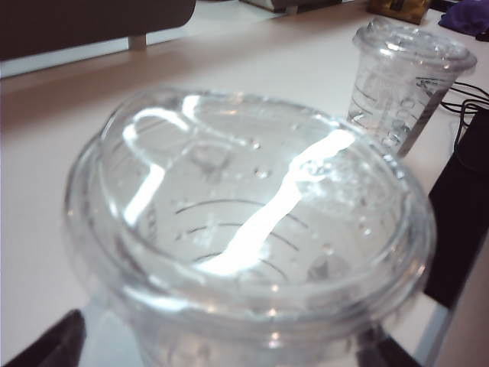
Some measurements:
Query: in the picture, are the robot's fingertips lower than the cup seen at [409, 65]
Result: yes
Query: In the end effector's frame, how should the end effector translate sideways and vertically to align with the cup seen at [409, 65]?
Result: right: 12.9 cm, up: 2.9 cm
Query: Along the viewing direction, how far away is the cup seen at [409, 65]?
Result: 26.8 cm
